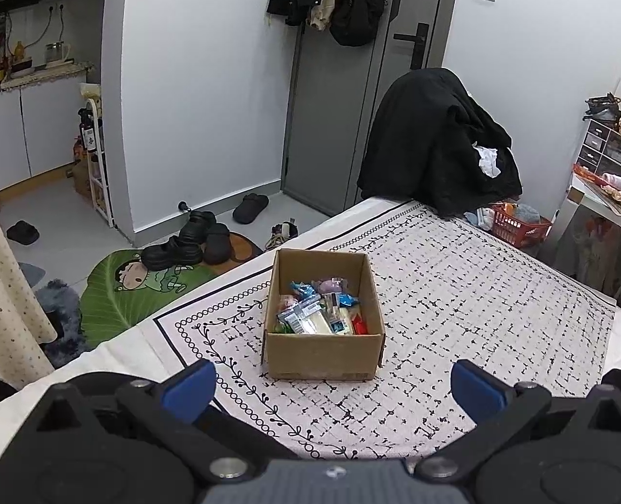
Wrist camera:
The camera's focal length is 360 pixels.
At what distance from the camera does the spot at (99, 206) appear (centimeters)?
156.9
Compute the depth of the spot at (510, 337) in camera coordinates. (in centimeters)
54.6
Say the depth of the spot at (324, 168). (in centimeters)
175.4
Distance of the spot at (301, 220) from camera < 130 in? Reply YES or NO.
YES.
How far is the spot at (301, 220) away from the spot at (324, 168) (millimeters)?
283
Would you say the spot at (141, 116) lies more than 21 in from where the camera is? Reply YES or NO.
YES.
